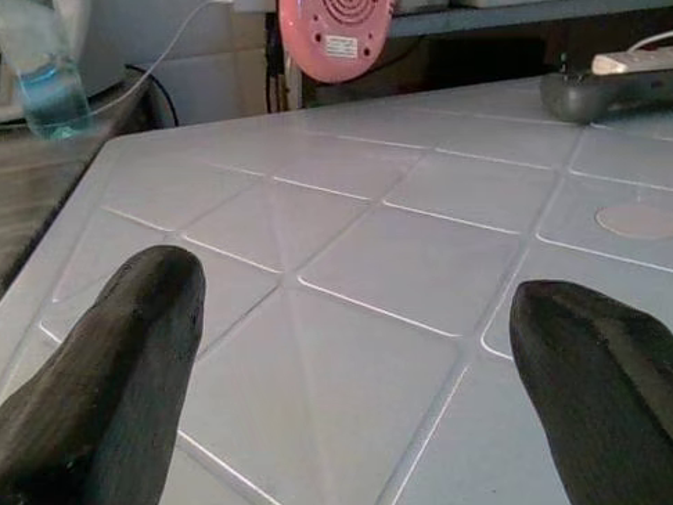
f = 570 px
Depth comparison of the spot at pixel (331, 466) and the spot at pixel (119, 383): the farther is the spot at pixel (331, 466).
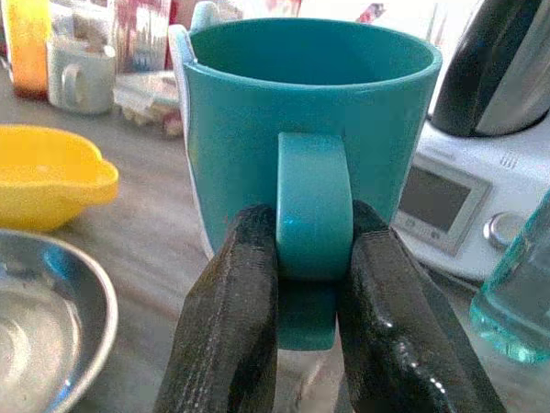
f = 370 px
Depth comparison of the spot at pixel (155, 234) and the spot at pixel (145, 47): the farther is the spot at pixel (145, 47).
